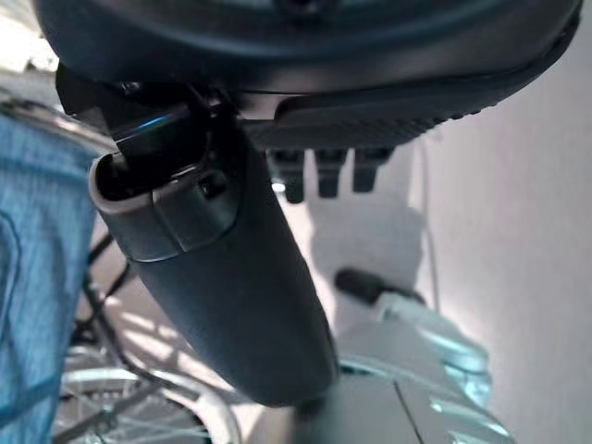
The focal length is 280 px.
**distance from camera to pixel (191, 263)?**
About 6.0cm.

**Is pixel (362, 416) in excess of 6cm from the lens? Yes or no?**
Yes.

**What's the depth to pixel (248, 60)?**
About 4.7cm.

